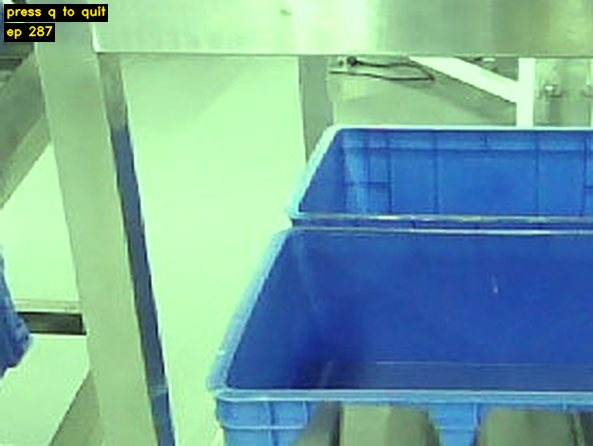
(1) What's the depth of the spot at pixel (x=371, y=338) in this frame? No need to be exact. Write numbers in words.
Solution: one thousand one hundred eight millimetres
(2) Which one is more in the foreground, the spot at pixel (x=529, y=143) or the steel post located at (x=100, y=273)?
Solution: the steel post located at (x=100, y=273)
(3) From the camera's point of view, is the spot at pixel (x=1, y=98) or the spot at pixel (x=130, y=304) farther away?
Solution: the spot at pixel (x=1, y=98)
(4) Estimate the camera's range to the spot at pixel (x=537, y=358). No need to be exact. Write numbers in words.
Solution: one thousand ninety-one millimetres
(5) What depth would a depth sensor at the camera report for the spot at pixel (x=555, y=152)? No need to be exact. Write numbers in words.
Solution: one thousand three hundred thirty millimetres
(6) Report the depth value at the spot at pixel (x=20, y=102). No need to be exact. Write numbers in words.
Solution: one thousand one hundred fifty-two millimetres
